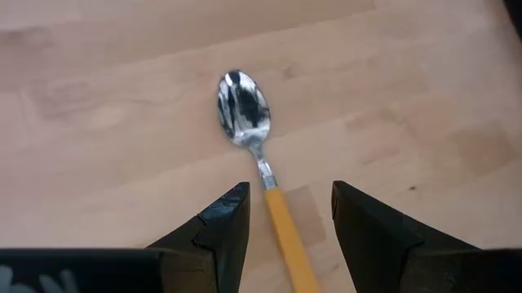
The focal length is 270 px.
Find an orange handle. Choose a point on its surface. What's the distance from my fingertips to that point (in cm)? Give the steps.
Where the fingertips would meet: at (287, 195), depth ~ 11.0 cm
Orange handle: at (294, 265), depth ~ 20.7 cm
Ahead = object depth - fingertip depth = 20.7 - 11.0 = 9.7 cm
Right of the fingertips ~ 1.5 cm
Down from the fingertips ~ 7.3 cm
Distance = sqrt(ahead**2 + right**2 + down**2) = sqrt(9.7**2 + 1.5**2 + 7.3**2) = 12.2 cm
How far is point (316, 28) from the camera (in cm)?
25.0
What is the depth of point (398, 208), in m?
0.23
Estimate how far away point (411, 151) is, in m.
0.25
